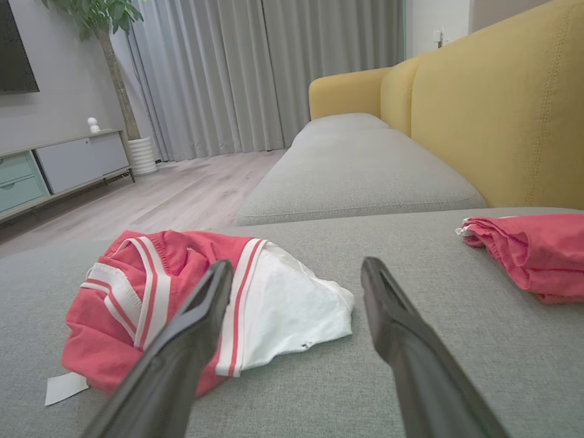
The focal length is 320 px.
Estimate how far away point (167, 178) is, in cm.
302.1
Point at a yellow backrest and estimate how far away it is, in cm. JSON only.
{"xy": [557, 99], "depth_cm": 49.1}
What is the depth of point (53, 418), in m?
0.225
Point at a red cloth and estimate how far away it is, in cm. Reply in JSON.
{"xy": [577, 258], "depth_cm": 23.4}
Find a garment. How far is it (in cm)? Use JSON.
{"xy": [290, 308], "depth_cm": 26.3}
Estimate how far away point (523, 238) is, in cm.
25.8
